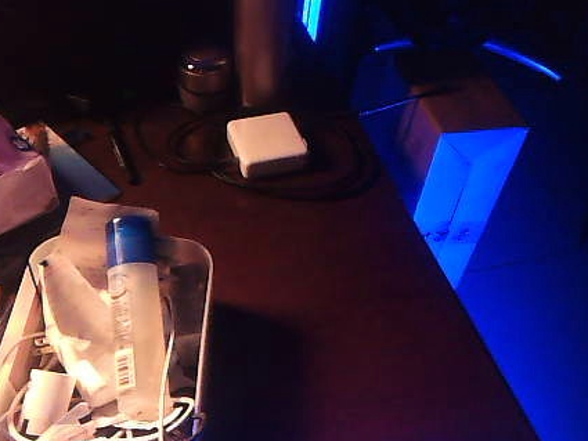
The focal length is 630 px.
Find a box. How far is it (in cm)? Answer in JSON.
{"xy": [461, 134], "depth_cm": 75.0}
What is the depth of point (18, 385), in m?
0.468
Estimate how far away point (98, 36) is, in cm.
86.4
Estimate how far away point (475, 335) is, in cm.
59.7
